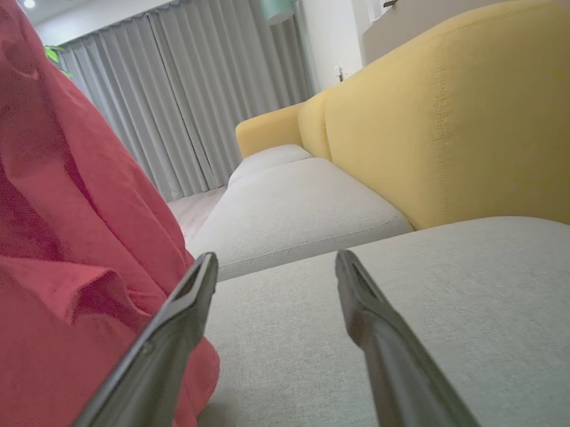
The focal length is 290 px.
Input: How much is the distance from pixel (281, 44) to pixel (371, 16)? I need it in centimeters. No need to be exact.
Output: 204cm.
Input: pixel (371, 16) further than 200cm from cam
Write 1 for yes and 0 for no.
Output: 0
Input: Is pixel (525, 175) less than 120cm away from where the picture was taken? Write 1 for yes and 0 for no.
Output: 1
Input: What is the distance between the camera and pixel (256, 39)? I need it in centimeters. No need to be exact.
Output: 336cm.
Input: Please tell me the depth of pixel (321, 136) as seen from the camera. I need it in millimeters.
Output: 1675mm.
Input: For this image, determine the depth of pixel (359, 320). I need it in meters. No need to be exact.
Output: 0.08m.
